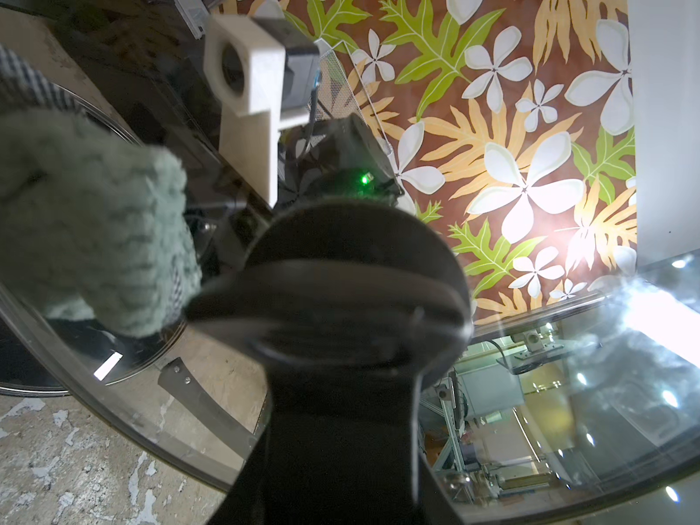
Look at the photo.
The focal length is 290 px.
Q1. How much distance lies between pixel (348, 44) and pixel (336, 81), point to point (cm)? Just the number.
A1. 7.2

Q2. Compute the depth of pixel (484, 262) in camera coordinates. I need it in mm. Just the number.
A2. 832

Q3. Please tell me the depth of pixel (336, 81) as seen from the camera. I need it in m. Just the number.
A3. 0.678

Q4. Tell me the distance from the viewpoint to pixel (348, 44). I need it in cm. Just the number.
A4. 65.0

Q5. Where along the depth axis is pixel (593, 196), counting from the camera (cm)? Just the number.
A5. 74.5

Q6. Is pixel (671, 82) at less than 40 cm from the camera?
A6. no

